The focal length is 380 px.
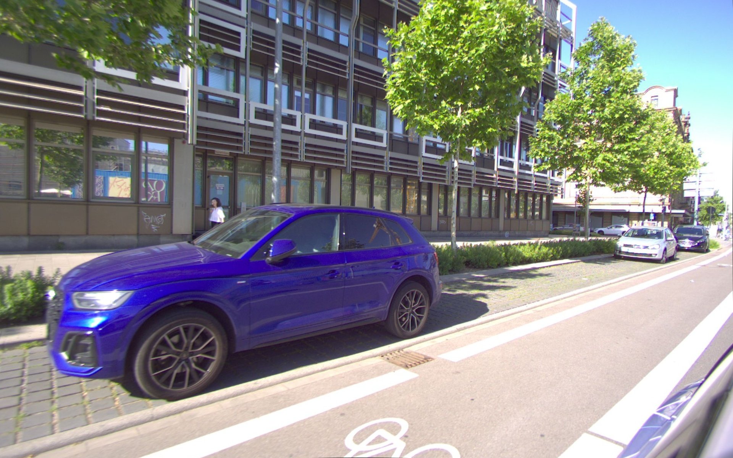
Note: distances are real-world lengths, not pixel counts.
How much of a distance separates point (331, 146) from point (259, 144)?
376 centimetres

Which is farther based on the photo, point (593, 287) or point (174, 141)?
point (174, 141)

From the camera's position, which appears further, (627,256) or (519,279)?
(627,256)

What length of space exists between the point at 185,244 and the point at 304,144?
13.1 m

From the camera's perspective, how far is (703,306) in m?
7.03

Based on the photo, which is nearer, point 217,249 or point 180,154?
point 217,249

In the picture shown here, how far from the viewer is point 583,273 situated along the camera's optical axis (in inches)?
425

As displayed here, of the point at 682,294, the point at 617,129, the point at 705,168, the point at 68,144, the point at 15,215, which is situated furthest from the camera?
the point at 705,168

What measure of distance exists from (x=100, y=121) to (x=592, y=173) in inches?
774

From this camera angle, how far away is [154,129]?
11.7 meters

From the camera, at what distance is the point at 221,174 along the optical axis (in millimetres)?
15693

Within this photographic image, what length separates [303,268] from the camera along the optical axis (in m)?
3.88

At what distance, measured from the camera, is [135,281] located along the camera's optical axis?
3.02m

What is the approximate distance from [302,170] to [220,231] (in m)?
13.8

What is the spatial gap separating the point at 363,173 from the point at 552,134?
9.27 m

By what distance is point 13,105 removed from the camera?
8952mm

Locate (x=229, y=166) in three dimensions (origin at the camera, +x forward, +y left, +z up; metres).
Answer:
(15.84, 5.53, 2.32)

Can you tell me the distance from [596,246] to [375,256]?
651 inches

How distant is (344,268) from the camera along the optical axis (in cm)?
419

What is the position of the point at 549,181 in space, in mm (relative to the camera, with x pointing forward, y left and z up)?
(30279, -15042, 3316)

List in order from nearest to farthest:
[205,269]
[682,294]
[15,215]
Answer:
1. [205,269]
2. [682,294]
3. [15,215]

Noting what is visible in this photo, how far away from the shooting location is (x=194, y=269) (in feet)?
10.9

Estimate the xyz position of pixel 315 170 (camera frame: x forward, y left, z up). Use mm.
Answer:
(18611, 2266, 2552)
